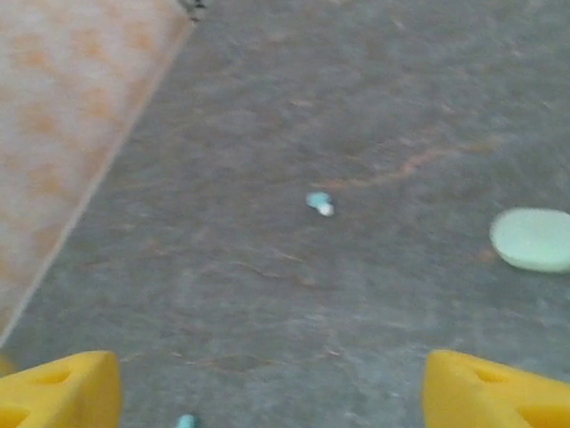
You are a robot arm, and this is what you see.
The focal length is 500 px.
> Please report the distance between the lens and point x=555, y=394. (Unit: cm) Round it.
Around 8 centimeters.
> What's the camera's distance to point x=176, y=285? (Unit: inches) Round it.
That's 22 inches.
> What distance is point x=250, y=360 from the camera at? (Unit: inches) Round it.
About 18 inches from the camera.
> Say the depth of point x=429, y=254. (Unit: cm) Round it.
Point x=429, y=254 sits about 42 centimeters away.
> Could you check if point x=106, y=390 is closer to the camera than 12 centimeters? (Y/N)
Y
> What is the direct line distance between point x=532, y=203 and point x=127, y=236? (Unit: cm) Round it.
The distance is about 46 centimeters.
